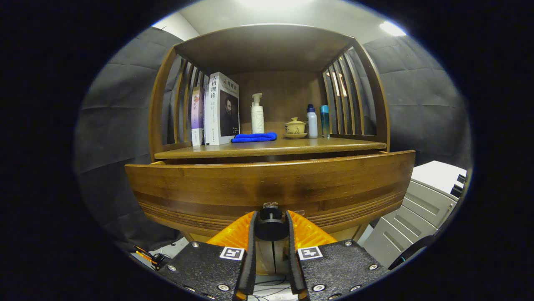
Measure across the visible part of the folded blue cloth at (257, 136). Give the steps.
Real size ≈ 14.6 cm
Endpoints: (231, 138), (276, 136)
Size in pixels = √((276 - 231)² + (138 - 136)²) = 45 px
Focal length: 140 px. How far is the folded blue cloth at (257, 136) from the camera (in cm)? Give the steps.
Distance = focal length × real size / size in pixels = 140 × 14.6 / 45 = 45.4 cm
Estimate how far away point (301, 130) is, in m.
0.451
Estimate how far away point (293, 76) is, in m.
0.515
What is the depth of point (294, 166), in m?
0.149
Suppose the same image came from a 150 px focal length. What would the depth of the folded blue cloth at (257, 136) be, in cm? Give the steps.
Distance = focal length × real size / size in pixels = 150 × 14.6 / 45 = 48.7 cm
